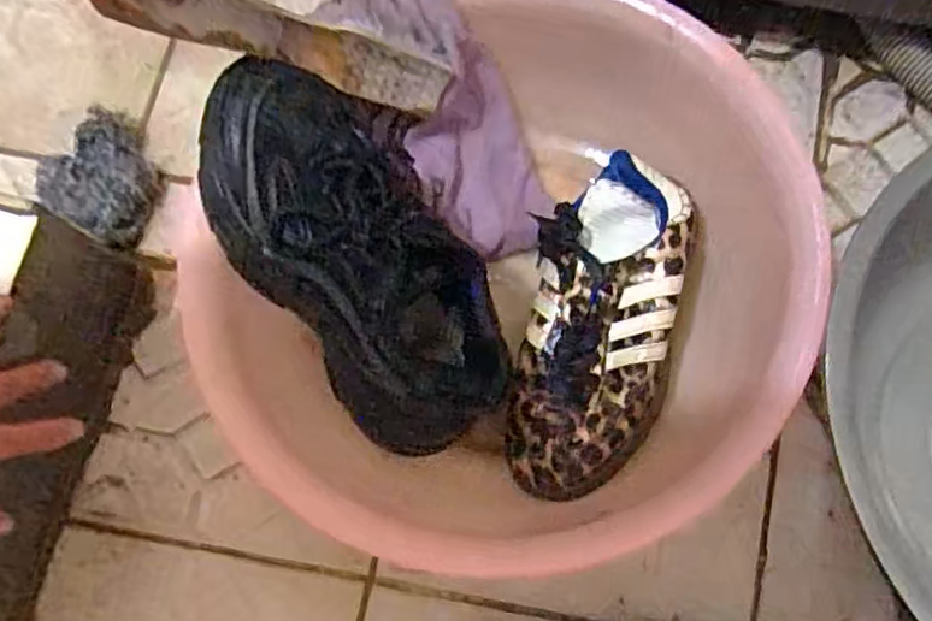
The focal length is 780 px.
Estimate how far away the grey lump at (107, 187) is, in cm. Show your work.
Edge pixels: (39, 163), (148, 227)
Physical span across the view: about 9.3 cm
Span in pixels = sqrt((148 - 39)^2 + (227 - 163)^2) = 126 px
Depth = focal length * physical span / span in pixels = 780 * 9.3 / 126 = 57.6 cm
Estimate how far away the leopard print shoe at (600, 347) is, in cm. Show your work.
Edge pixels: (627, 151), (561, 501)
Physical span across the view: about 23.8 cm
Span in pixels = sqrt((627 - 561)^2 + (501 - 151)^2) = 356 px
Depth = focal length * physical span / span in pixels = 780 * 23.8 / 356 = 52.1 cm
